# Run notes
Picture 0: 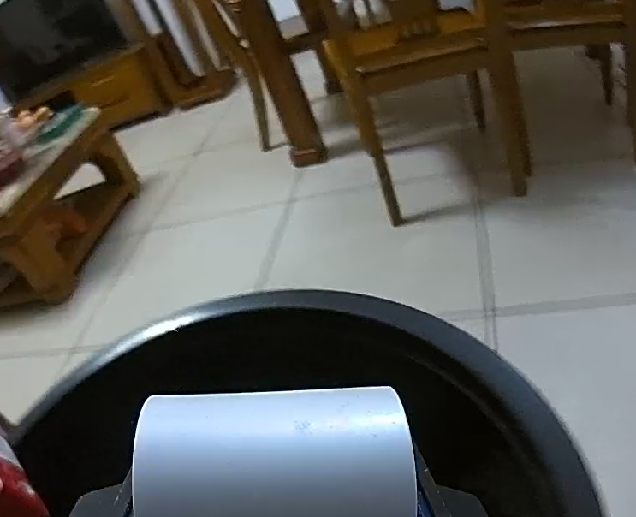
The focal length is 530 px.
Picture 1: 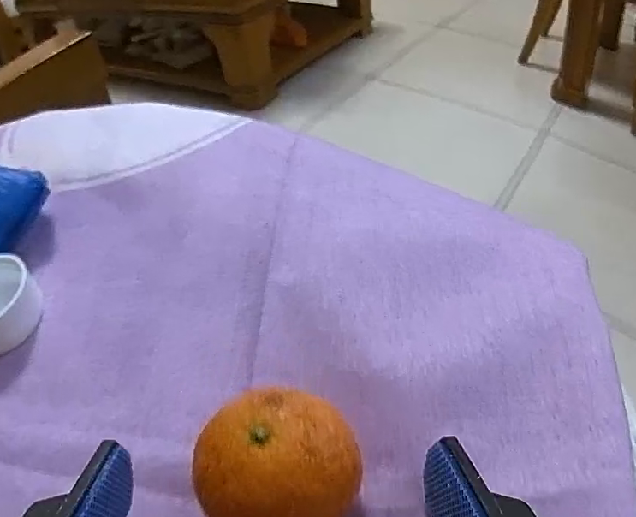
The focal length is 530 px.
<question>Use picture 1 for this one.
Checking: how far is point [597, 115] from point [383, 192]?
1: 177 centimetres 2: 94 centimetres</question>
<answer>1</answer>
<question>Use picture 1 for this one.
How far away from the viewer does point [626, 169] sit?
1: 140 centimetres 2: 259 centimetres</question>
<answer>1</answer>
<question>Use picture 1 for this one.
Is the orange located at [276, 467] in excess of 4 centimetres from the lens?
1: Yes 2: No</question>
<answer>1</answer>
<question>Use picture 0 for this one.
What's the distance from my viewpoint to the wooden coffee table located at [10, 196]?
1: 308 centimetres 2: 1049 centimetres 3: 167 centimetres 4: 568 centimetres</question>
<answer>3</answer>
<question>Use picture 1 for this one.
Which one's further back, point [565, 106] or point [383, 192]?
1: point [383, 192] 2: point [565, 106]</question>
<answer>2</answer>
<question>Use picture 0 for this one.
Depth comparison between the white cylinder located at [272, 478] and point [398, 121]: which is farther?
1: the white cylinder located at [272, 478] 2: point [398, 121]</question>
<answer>2</answer>
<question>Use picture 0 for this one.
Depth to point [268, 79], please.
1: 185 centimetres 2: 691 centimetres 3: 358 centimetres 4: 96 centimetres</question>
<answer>1</answer>
